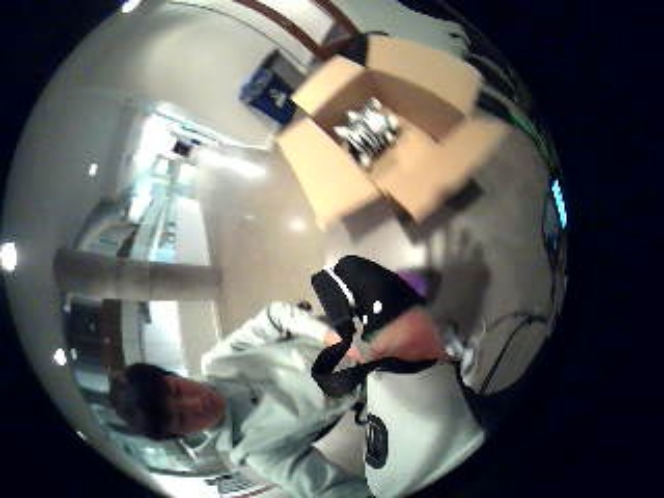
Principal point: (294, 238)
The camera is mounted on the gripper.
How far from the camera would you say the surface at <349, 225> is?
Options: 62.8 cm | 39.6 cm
39.6 cm
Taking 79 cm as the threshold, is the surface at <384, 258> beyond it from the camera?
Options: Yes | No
No
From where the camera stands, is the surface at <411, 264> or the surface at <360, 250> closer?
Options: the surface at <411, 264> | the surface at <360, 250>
the surface at <411, 264>
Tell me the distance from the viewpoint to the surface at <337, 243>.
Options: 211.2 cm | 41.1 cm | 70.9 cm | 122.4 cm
41.1 cm
